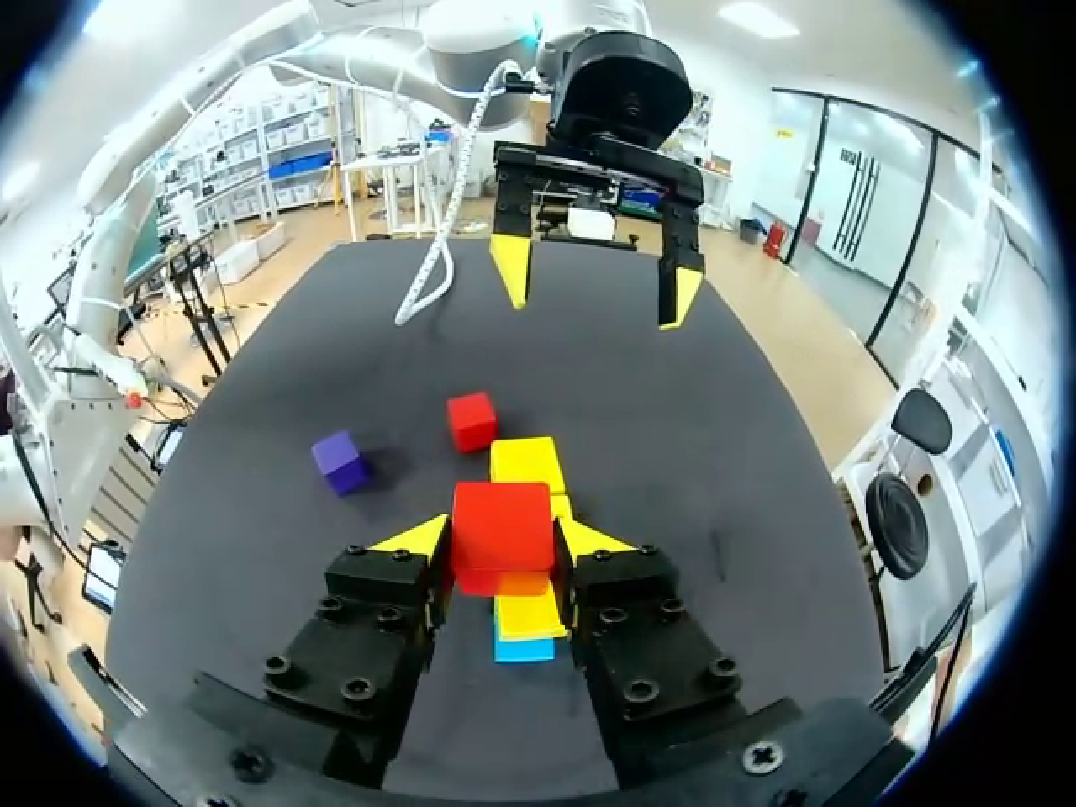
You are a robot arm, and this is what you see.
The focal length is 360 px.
> First claim: the red cube at column 473, row 419 is closer to the camera than the yellow cube at column 516, row 461. Second claim: the yellow cube at column 516, row 461 is closer to the camera than the red cube at column 473, row 419. Which should be rejected, the second claim or the first claim?
the first claim
> A vertical partition drawn in the image halfway between the purple cube at column 338, row 458 and the yellow cube at column 516, row 461 splits the picture in two. Which part holds the purple cube at column 338, row 458: left or right?
left
> Would the yellow cube at column 516, row 461 lead if the red cube at column 473, row 419 and the yellow cube at column 516, row 461 got reeled in toward the camera together?
yes
> If a line-scan sensor read this frame column by column starting from the left edge, which would it capture first, the purple cube at column 338, row 458 or the yellow cube at column 516, row 461?
the purple cube
